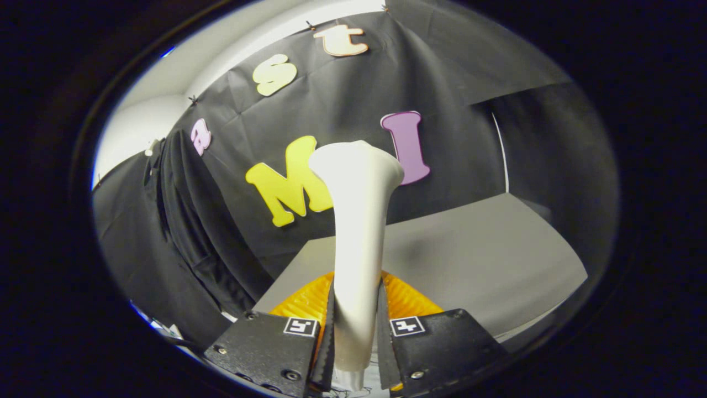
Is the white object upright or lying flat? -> The white object is upright.
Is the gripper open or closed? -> The gripper is closed around a white object.
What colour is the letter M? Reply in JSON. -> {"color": "yellow"}
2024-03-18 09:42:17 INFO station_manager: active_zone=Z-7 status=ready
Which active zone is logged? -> Zone Z-7
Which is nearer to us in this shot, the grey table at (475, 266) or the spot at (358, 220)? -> The spot at (358, 220).
